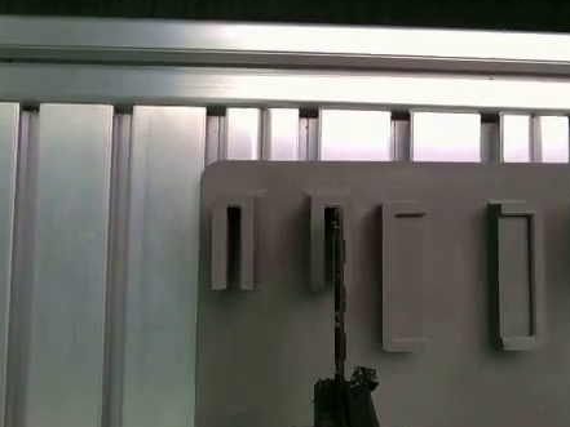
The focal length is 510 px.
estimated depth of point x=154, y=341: 8.6 in.
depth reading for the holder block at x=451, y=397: 8.3 in.
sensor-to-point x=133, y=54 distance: 8.6 in.
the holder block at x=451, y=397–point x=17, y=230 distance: 7.6 in.
